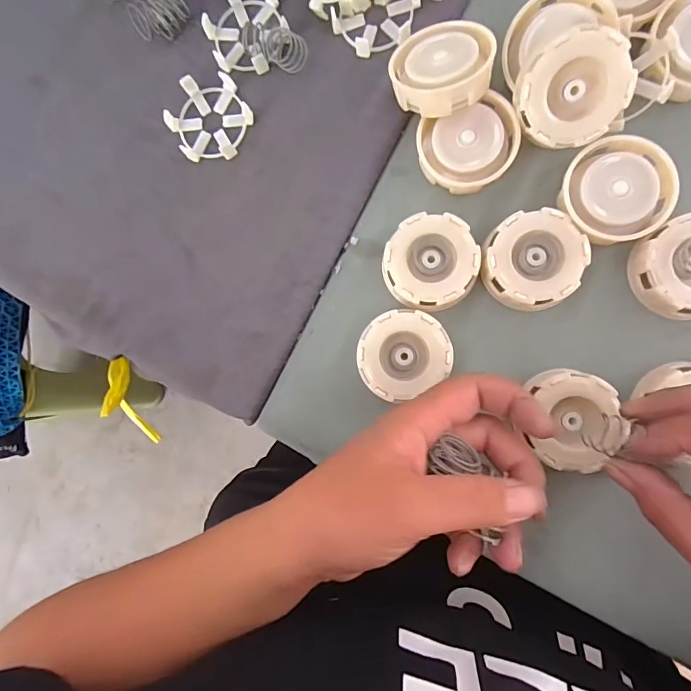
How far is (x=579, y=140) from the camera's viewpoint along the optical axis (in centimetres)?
25.9

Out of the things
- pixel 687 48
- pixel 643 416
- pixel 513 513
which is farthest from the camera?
pixel 687 48

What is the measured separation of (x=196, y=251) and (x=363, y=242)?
0.398 feet

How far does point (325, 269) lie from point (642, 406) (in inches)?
8.02

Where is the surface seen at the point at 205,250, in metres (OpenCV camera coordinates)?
(-0.102, -0.069, 0.309)

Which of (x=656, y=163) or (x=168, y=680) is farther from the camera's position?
(x=656, y=163)

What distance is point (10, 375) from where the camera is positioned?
60.8 cm

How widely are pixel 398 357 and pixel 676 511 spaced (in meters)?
0.159

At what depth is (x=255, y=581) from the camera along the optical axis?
201 mm

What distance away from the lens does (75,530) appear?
103.3 cm

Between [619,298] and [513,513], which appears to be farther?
[619,298]

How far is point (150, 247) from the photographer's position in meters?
0.313

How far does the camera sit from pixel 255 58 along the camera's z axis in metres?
0.296

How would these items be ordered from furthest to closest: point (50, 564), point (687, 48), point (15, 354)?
point (50, 564) → point (15, 354) → point (687, 48)

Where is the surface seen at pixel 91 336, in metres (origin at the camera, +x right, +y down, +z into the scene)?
(-0.192, -0.007, 0.321)

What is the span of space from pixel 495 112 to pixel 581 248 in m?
0.102

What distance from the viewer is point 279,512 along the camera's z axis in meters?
0.206

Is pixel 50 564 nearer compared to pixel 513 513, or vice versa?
pixel 513 513

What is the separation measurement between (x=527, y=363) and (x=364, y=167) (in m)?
0.176

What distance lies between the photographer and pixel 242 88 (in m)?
0.306

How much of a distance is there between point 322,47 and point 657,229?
251mm

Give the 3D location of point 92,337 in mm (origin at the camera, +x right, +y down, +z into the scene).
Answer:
(-190, -6, 320)

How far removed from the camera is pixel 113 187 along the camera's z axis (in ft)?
1.036
